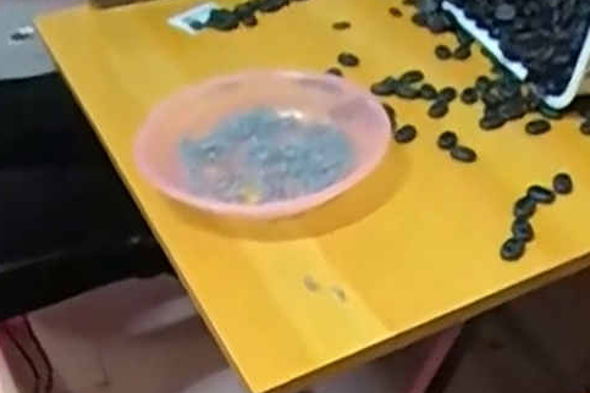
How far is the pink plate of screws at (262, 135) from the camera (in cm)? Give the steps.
Opposite edges: (132, 145), (390, 145)
True size ~ 20.7 cm
Size in the image = 390 - 132 = 258 px
Focal length ~ 920 px
Depth = focal length * true size / size in the image = 920 * 20.7 / 258 = 73.8 cm
